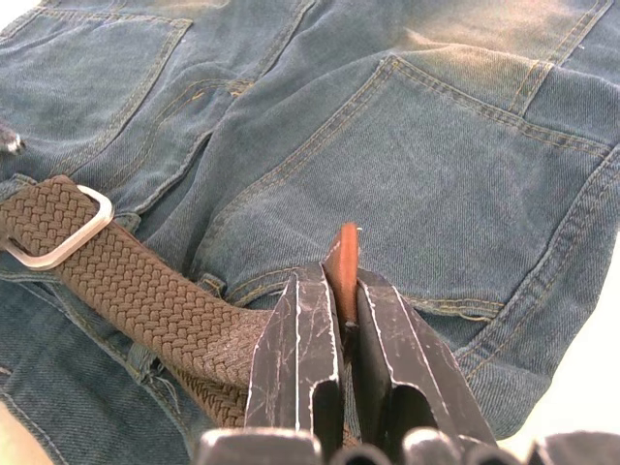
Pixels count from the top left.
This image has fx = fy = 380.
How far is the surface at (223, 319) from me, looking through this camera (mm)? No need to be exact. 136 millimeters.
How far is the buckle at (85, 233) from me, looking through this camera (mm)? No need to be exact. 148 millimeters.
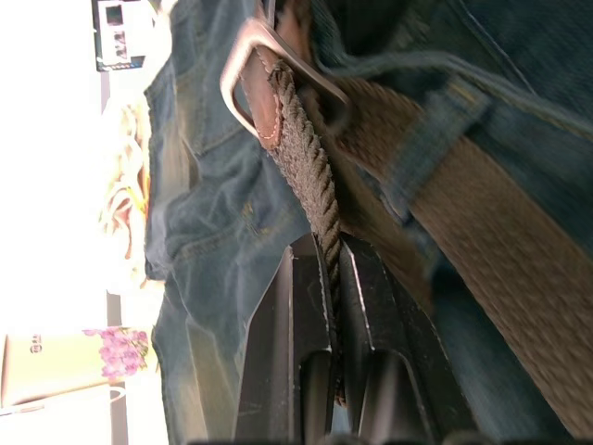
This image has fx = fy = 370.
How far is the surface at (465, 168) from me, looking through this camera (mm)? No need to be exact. 103 millimeters.
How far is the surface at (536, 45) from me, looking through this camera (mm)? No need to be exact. 100 millimeters.
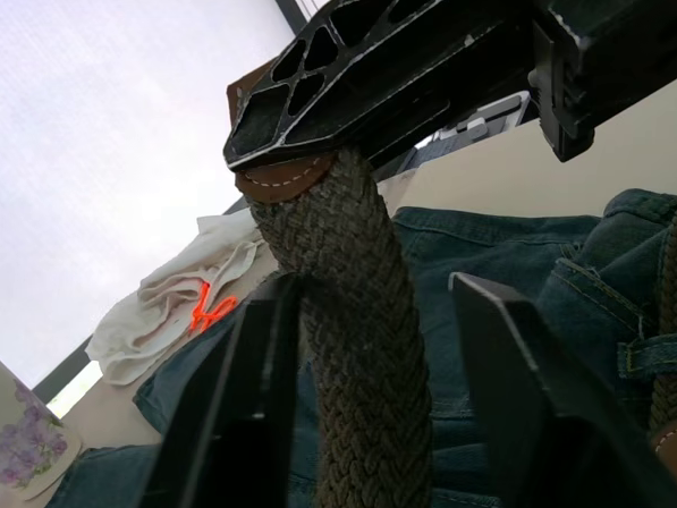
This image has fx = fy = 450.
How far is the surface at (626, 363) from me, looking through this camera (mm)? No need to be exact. 178 millimeters.
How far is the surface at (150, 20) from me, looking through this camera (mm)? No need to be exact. 978 millimeters.
